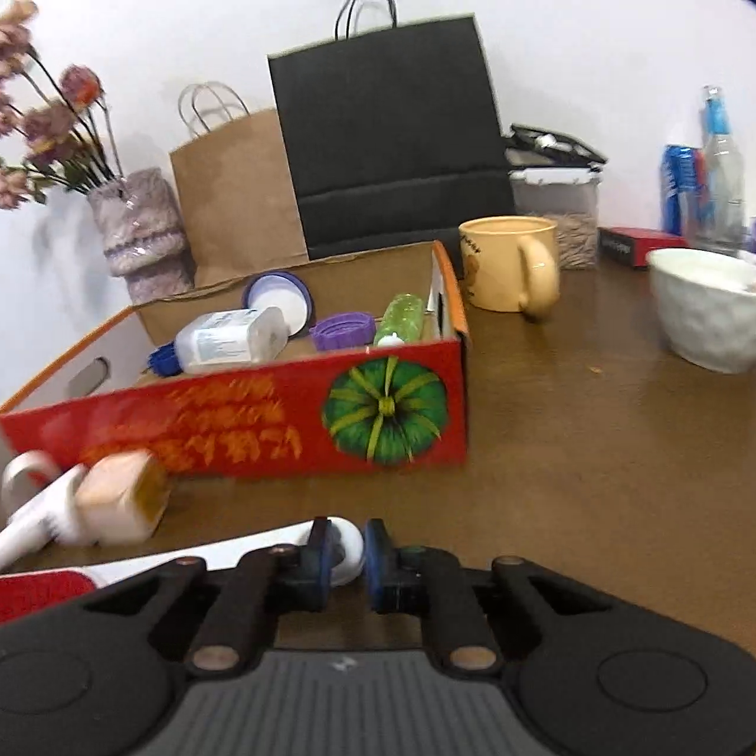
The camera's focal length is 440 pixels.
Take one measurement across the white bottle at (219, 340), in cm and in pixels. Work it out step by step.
Physical size ≈ 10.4 cm
Opposite edges: (174, 347), (289, 330)
Size in pixels = √((289 − 174)² + (347 − 330)²) = 116 px
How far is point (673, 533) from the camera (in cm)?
14.6
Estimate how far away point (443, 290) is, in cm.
25.8
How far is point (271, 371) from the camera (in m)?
0.196
